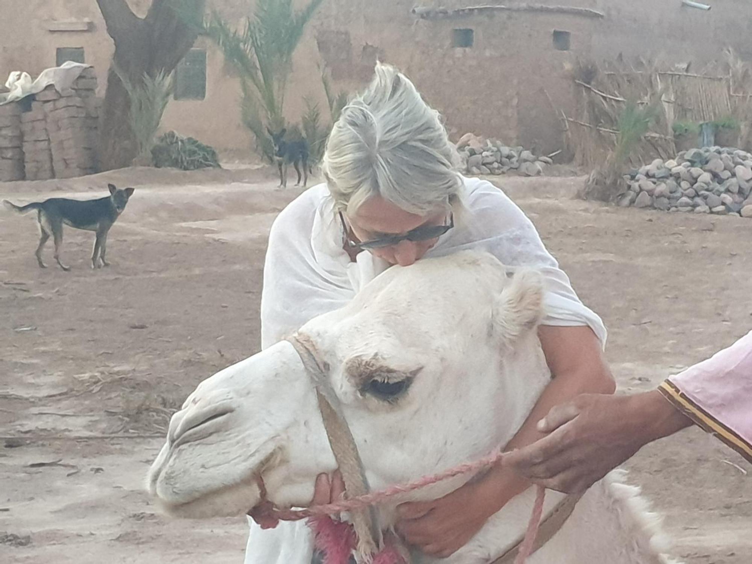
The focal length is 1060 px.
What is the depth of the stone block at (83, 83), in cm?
1570.3
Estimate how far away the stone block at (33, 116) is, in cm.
1507.8
